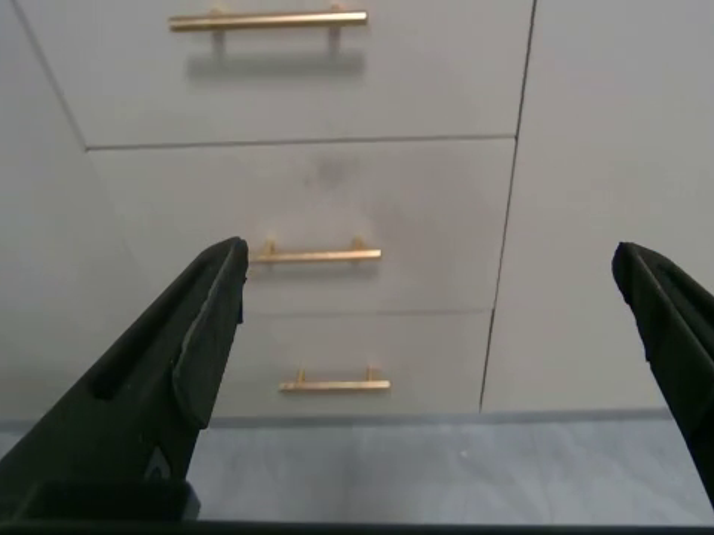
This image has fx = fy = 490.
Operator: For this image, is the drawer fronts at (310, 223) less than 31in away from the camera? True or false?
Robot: true
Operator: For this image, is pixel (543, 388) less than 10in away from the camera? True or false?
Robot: false
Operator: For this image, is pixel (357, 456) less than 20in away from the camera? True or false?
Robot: false
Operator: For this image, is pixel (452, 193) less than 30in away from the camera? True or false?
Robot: true
